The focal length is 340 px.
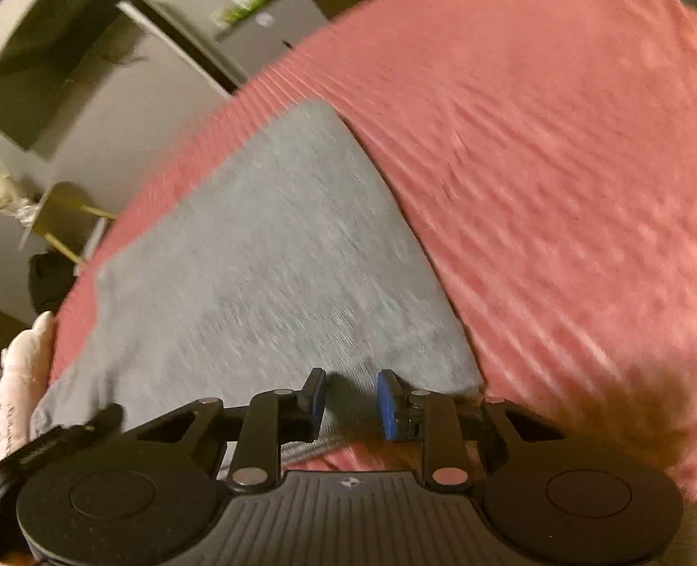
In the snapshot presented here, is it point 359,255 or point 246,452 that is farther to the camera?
point 359,255

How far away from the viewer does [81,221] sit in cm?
167.1

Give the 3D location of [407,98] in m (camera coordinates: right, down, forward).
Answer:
(0.047, -0.152, 0.247)

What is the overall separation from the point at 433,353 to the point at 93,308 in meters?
0.56

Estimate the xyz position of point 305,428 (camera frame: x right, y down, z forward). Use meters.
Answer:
(-0.013, 0.042, 0.092)

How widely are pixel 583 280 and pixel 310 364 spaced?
0.436 feet

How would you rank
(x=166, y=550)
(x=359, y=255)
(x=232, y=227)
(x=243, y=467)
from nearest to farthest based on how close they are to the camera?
(x=166, y=550) < (x=243, y=467) < (x=359, y=255) < (x=232, y=227)

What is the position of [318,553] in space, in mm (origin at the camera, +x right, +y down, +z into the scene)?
(-5, 41, 39)

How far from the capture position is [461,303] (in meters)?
0.16

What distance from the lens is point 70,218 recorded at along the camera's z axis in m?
1.62

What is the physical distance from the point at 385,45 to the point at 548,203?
0.920 ft

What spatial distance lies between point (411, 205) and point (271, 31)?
1376mm

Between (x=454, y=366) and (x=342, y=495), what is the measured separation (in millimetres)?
98

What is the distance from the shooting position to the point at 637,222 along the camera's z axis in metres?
0.12

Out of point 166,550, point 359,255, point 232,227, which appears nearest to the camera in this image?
point 166,550

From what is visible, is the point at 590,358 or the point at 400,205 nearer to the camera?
the point at 590,358

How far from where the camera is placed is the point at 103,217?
160.7 centimetres

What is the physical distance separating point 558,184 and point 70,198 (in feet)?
7.90

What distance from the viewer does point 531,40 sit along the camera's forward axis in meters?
0.21

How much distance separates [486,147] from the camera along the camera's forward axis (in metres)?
0.19

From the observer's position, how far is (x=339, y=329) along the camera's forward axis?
0.493ft

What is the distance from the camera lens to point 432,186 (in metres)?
0.20

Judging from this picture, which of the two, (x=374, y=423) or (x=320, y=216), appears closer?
(x=374, y=423)
